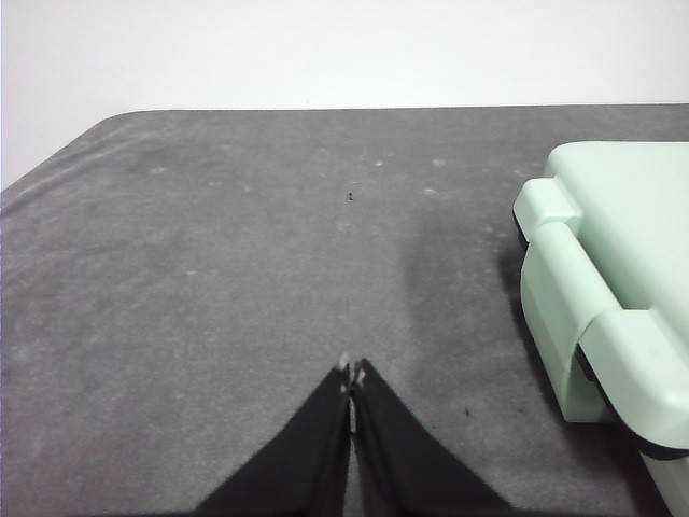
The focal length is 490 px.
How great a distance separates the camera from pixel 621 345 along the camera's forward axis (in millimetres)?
185

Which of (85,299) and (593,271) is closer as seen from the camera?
(593,271)

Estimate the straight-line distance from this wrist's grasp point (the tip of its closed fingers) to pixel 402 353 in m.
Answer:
0.170

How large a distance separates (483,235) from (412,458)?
33.7 centimetres

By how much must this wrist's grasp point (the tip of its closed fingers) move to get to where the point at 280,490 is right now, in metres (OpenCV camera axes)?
(-0.011, 0.004, -0.053)

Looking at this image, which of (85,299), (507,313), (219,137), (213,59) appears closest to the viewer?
(507,313)

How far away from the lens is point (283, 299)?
0.333m

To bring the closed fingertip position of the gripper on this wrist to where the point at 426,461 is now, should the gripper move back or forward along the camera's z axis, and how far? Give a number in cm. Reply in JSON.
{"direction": "back", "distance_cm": 4.7}

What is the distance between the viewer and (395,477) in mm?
73

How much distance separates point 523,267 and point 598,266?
0.160 feet

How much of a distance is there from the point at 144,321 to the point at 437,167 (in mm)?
327

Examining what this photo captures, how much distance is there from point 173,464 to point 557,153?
0.282 m

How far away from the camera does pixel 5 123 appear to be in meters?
0.709

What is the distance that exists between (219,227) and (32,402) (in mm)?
193

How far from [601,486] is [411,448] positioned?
0.184 metres

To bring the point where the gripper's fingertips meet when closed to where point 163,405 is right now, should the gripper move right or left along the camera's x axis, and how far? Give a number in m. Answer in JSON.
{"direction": "left", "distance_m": 0.102}

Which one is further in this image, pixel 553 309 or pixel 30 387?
pixel 30 387

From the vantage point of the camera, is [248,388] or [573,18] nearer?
[248,388]

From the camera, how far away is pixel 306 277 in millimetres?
354

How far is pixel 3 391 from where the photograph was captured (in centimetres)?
27.1

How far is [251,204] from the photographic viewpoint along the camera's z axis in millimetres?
451

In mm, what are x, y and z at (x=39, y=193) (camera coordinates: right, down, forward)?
(-307, -64, 482)

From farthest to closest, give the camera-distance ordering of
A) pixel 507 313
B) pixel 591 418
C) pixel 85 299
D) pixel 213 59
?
pixel 213 59 → pixel 85 299 → pixel 507 313 → pixel 591 418

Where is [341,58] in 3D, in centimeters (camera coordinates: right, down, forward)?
(-1.5, -27.0, 66.0)

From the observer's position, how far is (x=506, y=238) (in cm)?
39.2

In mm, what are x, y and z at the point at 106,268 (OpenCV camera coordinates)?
(-185, 7, 369)

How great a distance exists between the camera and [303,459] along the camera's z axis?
0.256ft
